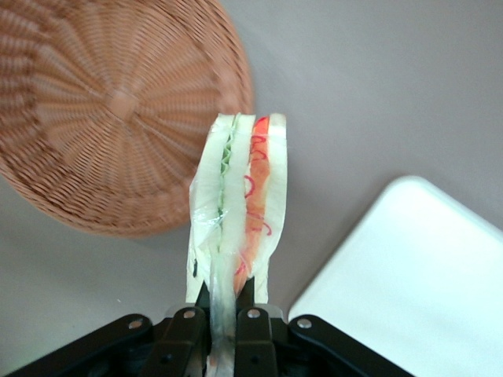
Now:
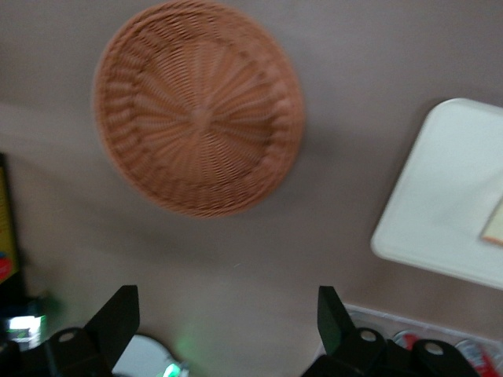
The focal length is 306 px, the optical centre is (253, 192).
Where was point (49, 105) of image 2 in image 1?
out of view
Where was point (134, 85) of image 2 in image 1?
[43, 29]
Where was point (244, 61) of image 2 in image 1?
[197, 55]
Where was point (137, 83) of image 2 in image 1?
[48, 29]
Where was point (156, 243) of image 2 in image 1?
[15, 247]
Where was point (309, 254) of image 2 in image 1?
hidden
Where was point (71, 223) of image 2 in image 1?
out of view
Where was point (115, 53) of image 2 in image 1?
out of view
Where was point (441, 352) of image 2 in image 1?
on the gripper
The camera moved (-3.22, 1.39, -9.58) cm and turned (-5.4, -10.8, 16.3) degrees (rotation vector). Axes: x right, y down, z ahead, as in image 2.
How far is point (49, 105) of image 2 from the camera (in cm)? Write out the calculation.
In image 1: out of view, so can't triangulate
Depth by eye ≈ 49.9 cm
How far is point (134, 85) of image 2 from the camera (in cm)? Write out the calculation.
In image 1: (43, 29)
Lens distortion: small
Corrected for the turn = (43, 29) rotated by (5.4, 10.8, -16.3) degrees = (75, 66)
Disparity in x = 75 - 134 = -59 px
Pixels from centre = 75 - 253 = -178 px
Depth = (focal length * move right - pixels from centre * move ahead) / disparity = (306 * (-3.22) - (-178) * (-9.58)) / (-59) = (-985.32 - 1705.24) / (-59) = -2690.56 / (-59) = 45.6 cm
